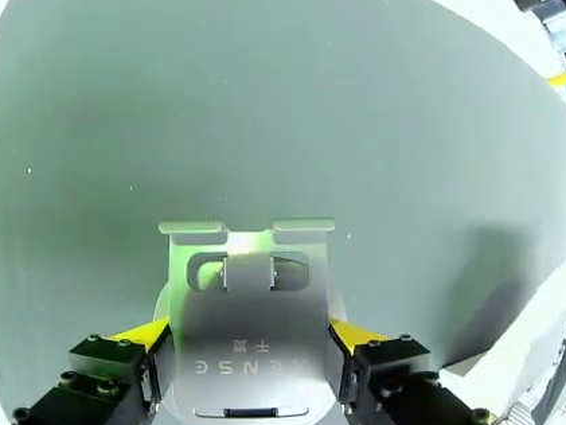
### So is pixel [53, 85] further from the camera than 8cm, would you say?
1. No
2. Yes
2. Yes

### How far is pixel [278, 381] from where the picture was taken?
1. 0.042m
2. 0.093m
2. 0.093m

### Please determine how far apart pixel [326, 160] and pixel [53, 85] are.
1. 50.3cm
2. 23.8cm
2. 23.8cm

